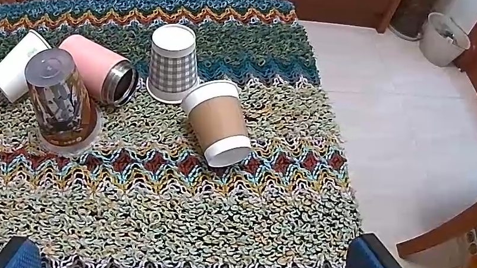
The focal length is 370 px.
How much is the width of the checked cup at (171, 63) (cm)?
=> That'd be about 5.9 cm.
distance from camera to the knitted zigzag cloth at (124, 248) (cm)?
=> Estimated at 37.4 cm.
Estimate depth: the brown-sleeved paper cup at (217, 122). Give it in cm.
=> Its depth is about 39.9 cm.
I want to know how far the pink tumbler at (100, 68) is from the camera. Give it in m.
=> Roughly 0.430 m from the viewpoint.
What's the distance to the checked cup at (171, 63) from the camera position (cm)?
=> Estimated at 42.9 cm.
